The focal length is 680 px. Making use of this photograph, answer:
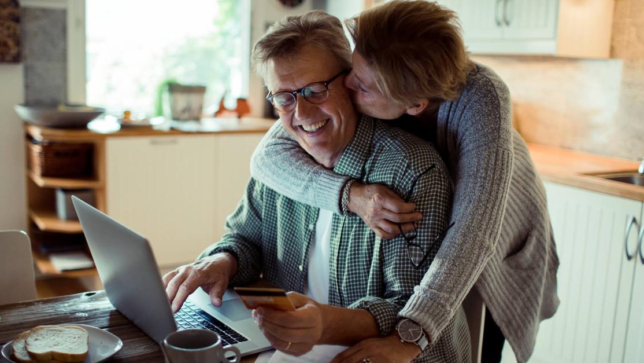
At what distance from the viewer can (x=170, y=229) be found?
3.88 metres

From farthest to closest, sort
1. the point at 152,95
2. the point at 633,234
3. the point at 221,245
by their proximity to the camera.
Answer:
the point at 152,95, the point at 633,234, the point at 221,245

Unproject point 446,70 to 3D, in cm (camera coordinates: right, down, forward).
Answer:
(26, -23, 140)

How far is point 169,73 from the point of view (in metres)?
4.40

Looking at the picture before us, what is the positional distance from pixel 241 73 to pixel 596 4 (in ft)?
7.95

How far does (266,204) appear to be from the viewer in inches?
70.6

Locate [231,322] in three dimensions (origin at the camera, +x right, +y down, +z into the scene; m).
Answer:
(-0.19, 0.30, 1.42)

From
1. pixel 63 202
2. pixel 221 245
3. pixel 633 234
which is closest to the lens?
pixel 221 245

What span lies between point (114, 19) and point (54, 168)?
1.11 m

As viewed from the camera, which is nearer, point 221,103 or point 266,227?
point 266,227

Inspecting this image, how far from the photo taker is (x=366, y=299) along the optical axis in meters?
1.38

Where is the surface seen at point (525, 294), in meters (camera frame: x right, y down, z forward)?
(0.50, 0.28, 1.68)

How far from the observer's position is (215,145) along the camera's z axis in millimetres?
3923

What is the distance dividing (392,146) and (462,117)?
0.16 m

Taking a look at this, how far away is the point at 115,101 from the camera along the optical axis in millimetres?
4231

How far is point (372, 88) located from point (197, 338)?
0.66 m

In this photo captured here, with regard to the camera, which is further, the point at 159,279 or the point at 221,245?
the point at 221,245

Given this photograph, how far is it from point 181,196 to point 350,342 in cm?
273

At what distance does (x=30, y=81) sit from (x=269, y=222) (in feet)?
8.29

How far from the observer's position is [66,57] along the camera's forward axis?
3810 millimetres

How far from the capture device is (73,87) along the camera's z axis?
3.87m

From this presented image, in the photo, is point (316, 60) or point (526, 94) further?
point (526, 94)

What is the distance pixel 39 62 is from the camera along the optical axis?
374 cm
